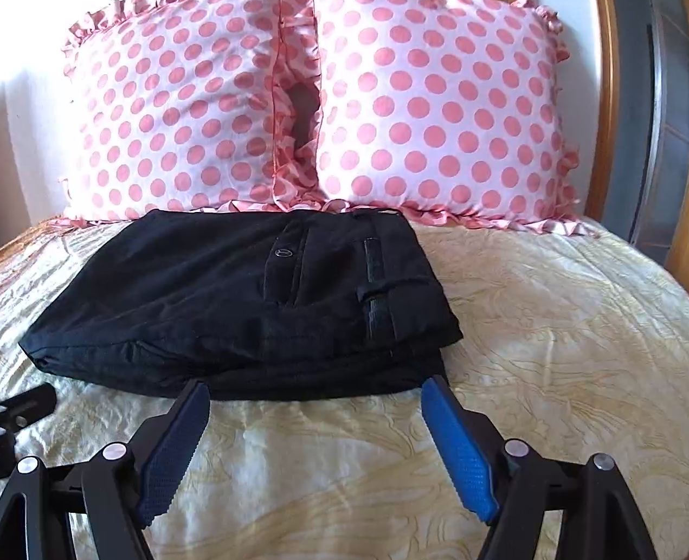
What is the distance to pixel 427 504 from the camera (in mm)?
125

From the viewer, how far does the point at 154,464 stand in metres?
0.064

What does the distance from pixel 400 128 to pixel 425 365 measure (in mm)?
317

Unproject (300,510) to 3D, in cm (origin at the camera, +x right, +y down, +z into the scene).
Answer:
(-1.8, 10.4, 12.4)

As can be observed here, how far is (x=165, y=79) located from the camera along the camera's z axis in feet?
1.280

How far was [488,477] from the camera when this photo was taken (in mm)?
64

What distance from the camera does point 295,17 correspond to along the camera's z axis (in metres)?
0.388

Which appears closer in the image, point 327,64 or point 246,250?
point 246,250

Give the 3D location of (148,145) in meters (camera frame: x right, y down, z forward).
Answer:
(-0.290, -0.208, 0.413)

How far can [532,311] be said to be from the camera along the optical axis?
0.839ft

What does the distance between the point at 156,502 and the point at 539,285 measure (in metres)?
0.341

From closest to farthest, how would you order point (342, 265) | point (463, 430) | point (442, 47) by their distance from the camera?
point (463, 430), point (342, 265), point (442, 47)

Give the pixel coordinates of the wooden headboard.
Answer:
(614, 103)

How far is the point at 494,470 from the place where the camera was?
0.214 ft

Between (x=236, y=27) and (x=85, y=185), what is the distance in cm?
35.8

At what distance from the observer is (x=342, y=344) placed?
179 mm

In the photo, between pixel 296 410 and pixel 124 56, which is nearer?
pixel 296 410

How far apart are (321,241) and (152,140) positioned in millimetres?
347
